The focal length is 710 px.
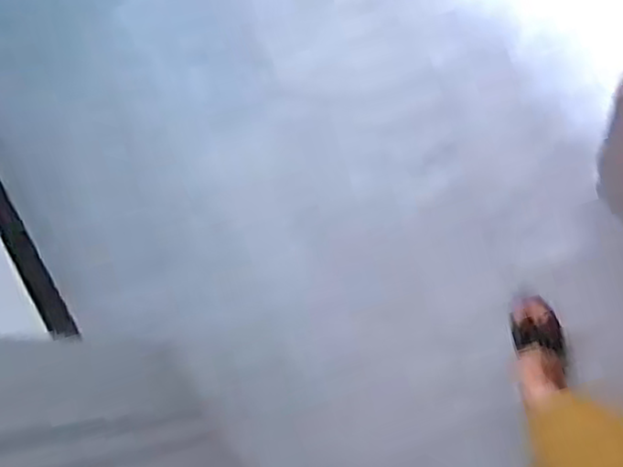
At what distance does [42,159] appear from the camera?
173.4cm

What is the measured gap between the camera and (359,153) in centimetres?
165.0

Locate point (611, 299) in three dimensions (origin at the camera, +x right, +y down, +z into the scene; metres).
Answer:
(0.632, 0.144, 1.410)

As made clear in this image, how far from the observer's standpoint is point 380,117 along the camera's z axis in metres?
1.623

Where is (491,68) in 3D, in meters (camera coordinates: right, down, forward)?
(0.398, -0.368, 1.505)

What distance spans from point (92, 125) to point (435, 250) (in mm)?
820

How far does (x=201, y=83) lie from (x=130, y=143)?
20.8 centimetres

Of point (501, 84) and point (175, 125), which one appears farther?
point (175, 125)

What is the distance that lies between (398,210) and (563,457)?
2.931ft

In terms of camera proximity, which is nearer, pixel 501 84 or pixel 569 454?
pixel 569 454

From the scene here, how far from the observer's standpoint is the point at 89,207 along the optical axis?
66.97 inches

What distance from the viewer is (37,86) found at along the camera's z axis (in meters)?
1.779

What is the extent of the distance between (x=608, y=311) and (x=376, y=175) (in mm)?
607

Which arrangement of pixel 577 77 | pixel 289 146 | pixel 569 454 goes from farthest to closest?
pixel 289 146
pixel 577 77
pixel 569 454

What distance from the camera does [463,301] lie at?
1585 millimetres

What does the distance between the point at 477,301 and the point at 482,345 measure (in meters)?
0.100

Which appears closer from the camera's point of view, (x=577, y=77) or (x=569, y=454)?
(x=569, y=454)

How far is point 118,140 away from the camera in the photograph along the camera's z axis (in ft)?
5.677

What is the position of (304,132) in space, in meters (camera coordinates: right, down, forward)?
(-0.008, -0.237, 1.676)

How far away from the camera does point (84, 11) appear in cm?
179.9

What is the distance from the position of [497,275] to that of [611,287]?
0.257 metres

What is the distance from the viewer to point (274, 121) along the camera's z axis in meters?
1.686

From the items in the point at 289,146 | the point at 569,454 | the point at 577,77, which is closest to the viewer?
the point at 569,454
